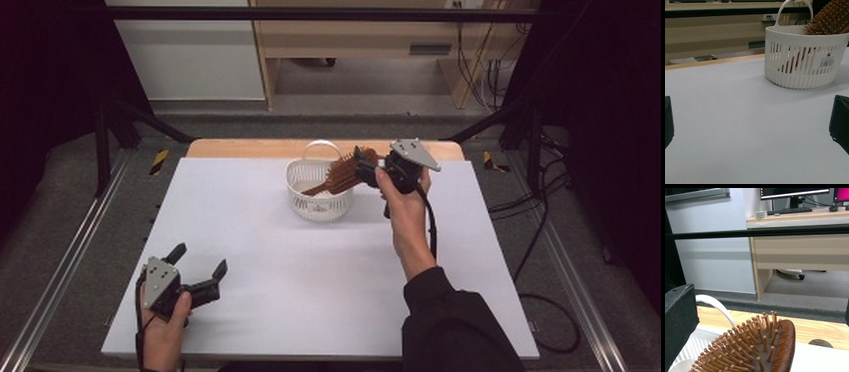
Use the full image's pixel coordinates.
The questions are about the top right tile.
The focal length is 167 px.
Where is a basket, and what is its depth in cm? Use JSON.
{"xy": [805, 57], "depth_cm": 28.3}
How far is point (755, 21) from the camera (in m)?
1.504
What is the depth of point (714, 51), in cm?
150.8
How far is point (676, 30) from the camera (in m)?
1.308
